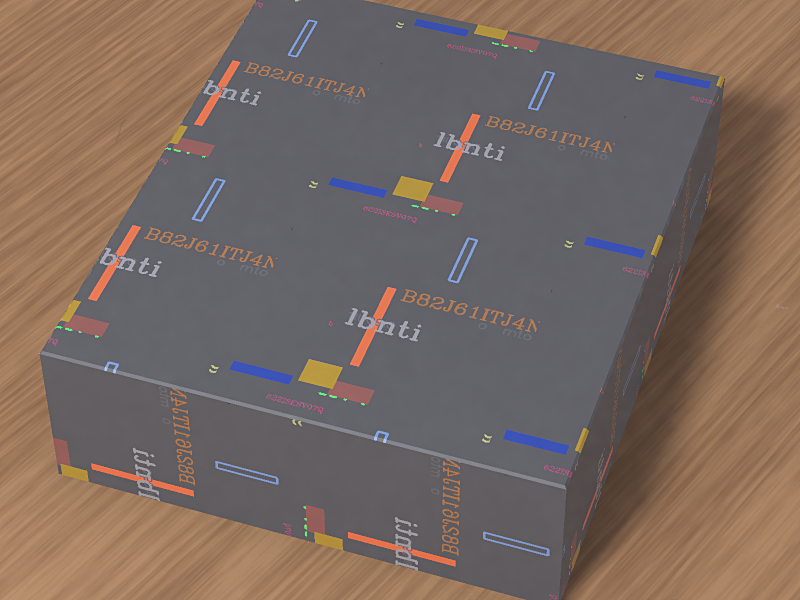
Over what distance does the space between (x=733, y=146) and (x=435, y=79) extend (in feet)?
0.428

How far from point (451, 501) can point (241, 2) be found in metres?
0.304

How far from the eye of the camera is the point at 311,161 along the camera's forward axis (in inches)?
32.10

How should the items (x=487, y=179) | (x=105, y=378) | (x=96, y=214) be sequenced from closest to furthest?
(x=105, y=378)
(x=487, y=179)
(x=96, y=214)

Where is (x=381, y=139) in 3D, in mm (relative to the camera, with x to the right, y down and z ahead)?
(-6, -54, 823)

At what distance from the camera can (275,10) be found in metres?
0.872

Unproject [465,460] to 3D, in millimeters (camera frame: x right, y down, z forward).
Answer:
(20, 48, 723)

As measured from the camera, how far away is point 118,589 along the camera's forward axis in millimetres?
763

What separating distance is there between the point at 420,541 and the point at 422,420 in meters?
0.045

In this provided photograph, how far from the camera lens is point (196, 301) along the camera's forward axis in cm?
76.9

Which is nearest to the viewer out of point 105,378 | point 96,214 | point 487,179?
point 105,378

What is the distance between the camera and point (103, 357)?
752 millimetres

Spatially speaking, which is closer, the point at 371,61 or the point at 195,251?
the point at 195,251

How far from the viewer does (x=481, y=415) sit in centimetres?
73.5

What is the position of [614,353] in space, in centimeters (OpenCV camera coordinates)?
(6.7, 1.7, 75.3)

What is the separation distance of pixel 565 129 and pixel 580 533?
0.145m

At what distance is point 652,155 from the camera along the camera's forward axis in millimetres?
817

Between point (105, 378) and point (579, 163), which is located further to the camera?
point (579, 163)

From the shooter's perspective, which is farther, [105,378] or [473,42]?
[473,42]

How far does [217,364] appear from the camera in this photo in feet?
2.461

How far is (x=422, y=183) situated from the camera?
807 millimetres

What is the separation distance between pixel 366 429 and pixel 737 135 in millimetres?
248

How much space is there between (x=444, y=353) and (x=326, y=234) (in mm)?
65
